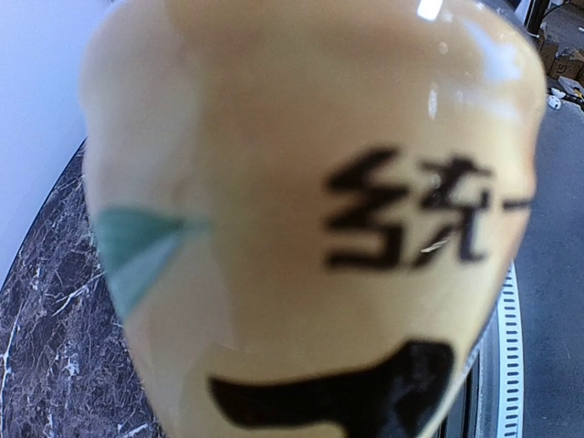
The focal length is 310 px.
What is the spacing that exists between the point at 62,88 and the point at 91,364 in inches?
22.47

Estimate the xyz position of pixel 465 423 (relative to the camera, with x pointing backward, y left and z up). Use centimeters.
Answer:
(-26.1, -20.6, -23.1)

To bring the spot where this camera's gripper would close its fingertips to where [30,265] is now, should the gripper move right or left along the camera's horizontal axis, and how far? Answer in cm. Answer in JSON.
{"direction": "left", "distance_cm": 45.6}

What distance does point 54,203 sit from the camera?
0.503 metres

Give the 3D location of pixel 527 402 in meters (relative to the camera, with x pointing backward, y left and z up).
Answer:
(-0.255, -0.298, -0.224)

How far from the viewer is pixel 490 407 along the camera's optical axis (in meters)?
0.265

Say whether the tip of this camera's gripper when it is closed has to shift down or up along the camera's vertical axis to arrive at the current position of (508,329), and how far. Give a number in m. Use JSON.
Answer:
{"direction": "down", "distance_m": 0.086}

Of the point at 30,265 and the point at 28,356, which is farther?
the point at 30,265

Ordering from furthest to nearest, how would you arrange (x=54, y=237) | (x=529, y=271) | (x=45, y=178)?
(x=45, y=178), (x=54, y=237), (x=529, y=271)

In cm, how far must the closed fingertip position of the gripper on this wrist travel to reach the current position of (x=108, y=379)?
36.0

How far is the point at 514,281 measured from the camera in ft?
1.130

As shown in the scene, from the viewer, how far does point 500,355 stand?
297mm

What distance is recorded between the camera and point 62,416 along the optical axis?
29.1 centimetres

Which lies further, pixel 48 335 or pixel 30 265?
pixel 30 265

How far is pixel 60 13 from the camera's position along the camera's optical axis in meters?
0.458

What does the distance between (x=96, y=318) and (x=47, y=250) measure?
7.42 inches

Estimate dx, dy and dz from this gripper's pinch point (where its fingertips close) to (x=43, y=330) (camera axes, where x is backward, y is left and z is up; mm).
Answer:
(-269, 374, -116)

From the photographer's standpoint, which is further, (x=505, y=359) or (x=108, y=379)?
(x=108, y=379)

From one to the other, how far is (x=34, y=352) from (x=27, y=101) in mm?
469

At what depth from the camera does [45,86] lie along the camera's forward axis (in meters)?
0.480

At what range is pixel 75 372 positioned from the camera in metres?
0.327

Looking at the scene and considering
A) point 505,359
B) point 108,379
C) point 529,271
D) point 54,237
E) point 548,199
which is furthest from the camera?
point 54,237

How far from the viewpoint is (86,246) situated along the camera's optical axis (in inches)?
17.30

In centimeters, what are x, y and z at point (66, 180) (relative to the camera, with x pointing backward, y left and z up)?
(-53.5, 45.1, 8.2)

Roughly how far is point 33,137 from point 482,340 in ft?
2.734

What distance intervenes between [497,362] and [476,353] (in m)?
0.033

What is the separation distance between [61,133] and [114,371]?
20.52 inches
